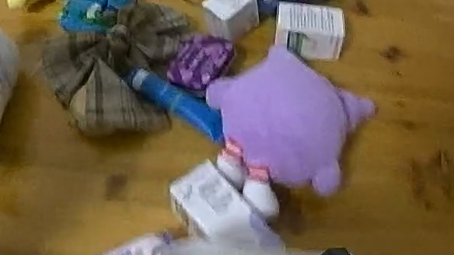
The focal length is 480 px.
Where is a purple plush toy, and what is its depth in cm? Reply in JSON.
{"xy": [287, 117], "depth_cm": 32.9}
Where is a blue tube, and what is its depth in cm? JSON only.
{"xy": [144, 82], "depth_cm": 43.2}
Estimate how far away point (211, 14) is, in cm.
44.9
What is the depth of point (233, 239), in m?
0.316
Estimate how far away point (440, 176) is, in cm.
34.4
